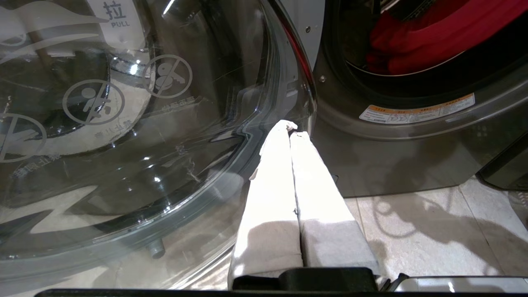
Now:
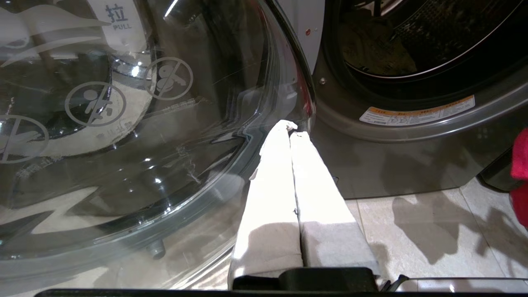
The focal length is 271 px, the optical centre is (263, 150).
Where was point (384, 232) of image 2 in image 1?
[383, 230]
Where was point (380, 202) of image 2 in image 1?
[380, 200]
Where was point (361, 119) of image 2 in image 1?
[361, 117]
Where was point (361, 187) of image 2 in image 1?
[360, 186]
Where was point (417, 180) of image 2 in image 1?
[416, 179]
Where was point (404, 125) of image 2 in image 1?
[403, 123]
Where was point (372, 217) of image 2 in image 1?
[372, 215]
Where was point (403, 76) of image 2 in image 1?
[402, 75]
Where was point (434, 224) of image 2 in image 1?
[433, 222]
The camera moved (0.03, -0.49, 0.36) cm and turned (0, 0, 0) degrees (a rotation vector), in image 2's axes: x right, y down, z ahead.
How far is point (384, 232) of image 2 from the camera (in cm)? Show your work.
Match in image 1: (383, 230)
Lens distortion: small
With the camera's turn undone = (383, 230) rotated by (0, 0, 0) degrees = (383, 230)
Parallax in y = 230 - 232 = -2 px, too small to triangulate
Estimated depth ≈ 74.6 cm
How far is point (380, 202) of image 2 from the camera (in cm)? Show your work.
Match in image 1: (380, 200)
Lens distortion: small
With the camera's turn undone = (380, 200) rotated by (0, 0, 0) degrees = (380, 200)
Parallax in y = 200 - 202 = -2 px, too small to triangulate
Estimated depth ≈ 79.7 cm
